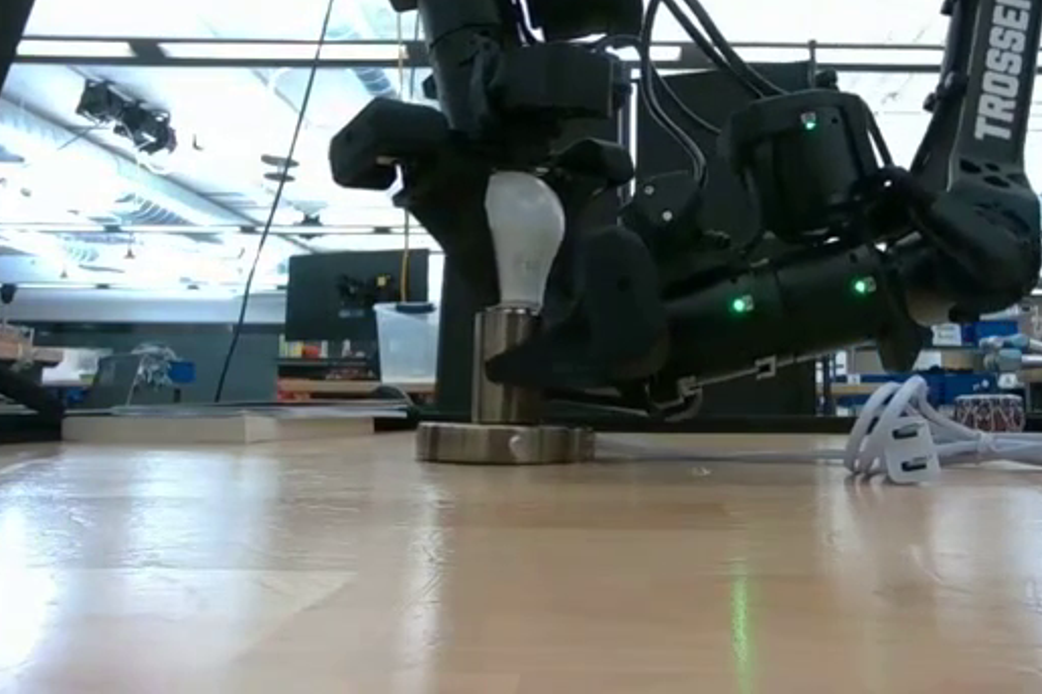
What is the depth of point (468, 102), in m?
0.369
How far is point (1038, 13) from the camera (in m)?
0.351
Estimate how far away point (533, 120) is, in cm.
38.0
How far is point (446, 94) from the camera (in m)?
0.378
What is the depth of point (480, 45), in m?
0.363
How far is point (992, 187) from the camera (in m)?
0.327
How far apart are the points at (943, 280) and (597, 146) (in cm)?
21.5
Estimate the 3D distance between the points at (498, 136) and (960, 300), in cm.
26.6
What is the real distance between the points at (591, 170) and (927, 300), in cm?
22.6
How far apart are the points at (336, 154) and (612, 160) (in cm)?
16.5
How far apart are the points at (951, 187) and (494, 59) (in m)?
0.247
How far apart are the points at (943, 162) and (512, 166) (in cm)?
24.1
